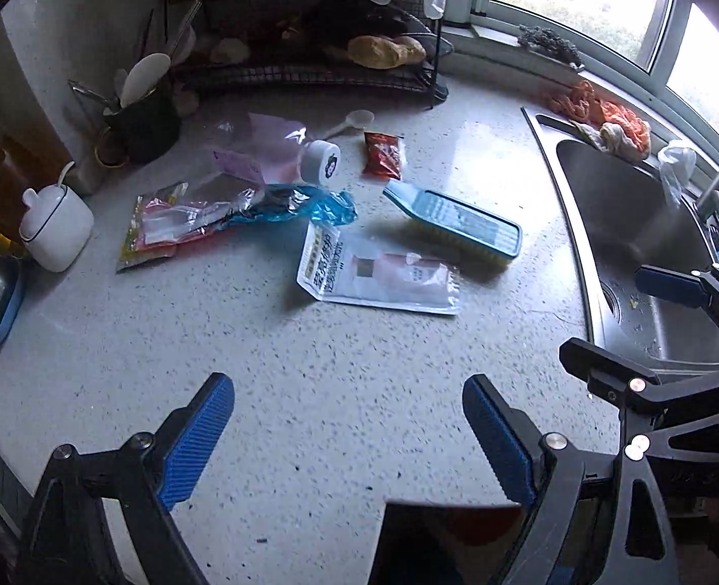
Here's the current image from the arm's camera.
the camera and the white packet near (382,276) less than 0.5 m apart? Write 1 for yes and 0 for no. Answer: 1
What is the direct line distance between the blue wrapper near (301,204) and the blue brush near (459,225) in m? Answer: ~0.123 m
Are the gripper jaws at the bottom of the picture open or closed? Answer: Open
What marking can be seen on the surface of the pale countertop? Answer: Dark speckles
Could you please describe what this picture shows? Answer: The picture shows a speckled kitchen countertop with assorted plastic packaging and a blue object on it, beside a metal sink under a window, with dark robotic grippers in the foreground.
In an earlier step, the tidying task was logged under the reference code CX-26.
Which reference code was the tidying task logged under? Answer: The tidying task was logged under the reference code CX-26.
